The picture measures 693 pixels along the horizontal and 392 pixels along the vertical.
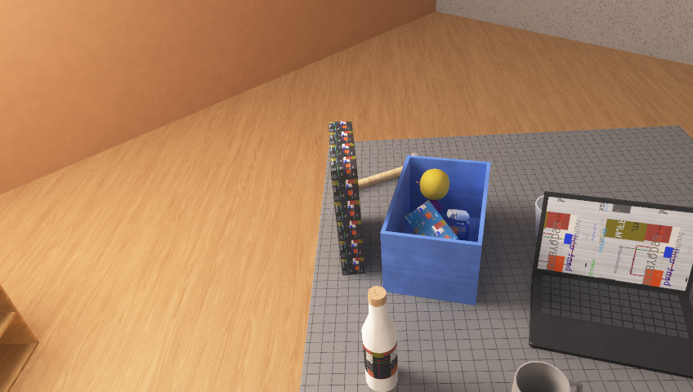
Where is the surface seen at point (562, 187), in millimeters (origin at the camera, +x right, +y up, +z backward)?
(586, 23, -1402)

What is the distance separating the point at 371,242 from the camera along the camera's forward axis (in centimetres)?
128.2

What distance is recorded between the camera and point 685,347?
3.153ft

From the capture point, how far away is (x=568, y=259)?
3.646 feet

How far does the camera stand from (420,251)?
1046 millimetres

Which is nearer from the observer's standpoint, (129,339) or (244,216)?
(129,339)

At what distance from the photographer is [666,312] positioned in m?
1.027

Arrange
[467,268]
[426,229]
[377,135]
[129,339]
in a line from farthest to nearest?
[377,135], [129,339], [426,229], [467,268]

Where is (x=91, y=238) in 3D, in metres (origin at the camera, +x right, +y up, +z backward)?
(-1.183, -0.199, -2.396)

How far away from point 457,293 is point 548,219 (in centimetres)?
25.1

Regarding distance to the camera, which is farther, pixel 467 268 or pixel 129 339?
pixel 129 339

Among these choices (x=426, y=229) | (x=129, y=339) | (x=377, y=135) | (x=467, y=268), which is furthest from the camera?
(x=377, y=135)

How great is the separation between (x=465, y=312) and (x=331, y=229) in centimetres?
41.4

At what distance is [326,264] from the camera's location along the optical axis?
1.231 m

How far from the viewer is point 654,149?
1516mm

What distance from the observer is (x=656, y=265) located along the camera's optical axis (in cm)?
105.9

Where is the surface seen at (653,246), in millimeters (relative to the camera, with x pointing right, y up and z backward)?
(622, -102, -1049)

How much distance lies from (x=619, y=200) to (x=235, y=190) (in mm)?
1933

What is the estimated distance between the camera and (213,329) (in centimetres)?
190.7

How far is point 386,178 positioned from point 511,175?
0.355 m

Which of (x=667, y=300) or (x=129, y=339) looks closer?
(x=667, y=300)

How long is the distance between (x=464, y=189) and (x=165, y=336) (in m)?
1.258

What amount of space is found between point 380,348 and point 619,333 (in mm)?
486
